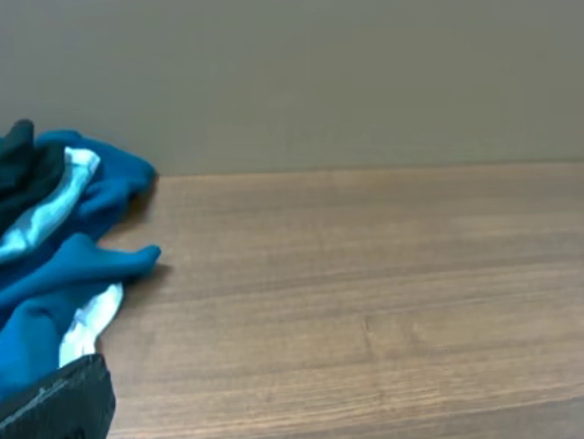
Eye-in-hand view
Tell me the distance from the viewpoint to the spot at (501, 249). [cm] 47.6 cm
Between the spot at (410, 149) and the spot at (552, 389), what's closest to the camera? the spot at (552, 389)
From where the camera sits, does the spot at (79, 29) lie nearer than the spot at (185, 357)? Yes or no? no
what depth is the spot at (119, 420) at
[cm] 32.7 cm
